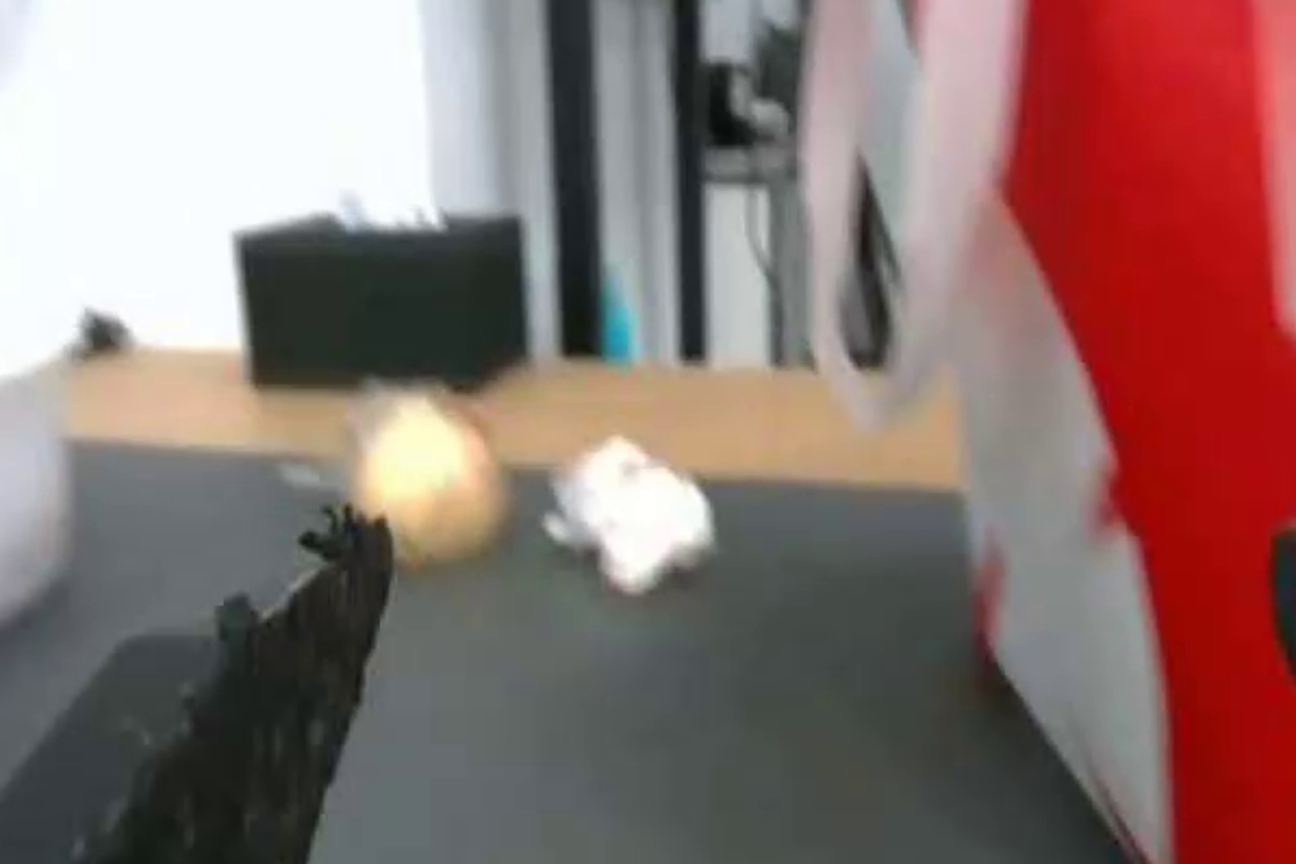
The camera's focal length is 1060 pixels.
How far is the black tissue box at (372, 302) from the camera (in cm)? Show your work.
Real size ≈ 22.2 cm
Opposite edges: (244, 302), (524, 302)
Size in pixels = 524 - 244 = 280 px
Depth = focal length · real size / size in pixels = 1060 · 22.2 / 280 = 84.0 cm
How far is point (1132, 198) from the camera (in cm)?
24.1
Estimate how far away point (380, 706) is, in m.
0.431
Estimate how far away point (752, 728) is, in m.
0.415
